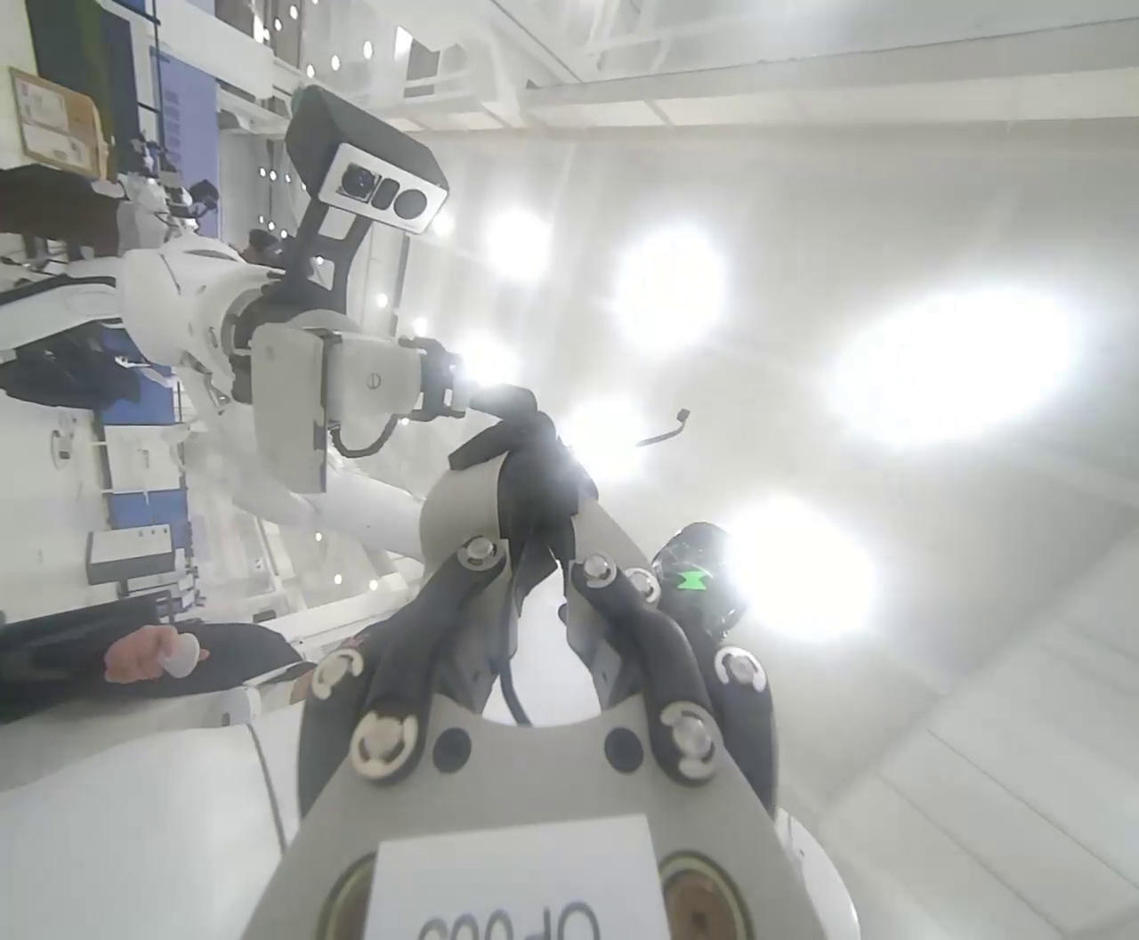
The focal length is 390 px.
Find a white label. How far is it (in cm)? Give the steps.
Location: (587, 879)
Edge pixels: (375, 877), (658, 877)
Span in pixels = 658 − 375 = 283 px
Physical span ≈ 3.4 cm
Distance = focal length × physical span / span in pixels = 390 × 3.4 / 283 = 4.7 cm
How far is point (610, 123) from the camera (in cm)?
457.4
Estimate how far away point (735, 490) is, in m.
4.668
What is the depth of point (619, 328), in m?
4.952
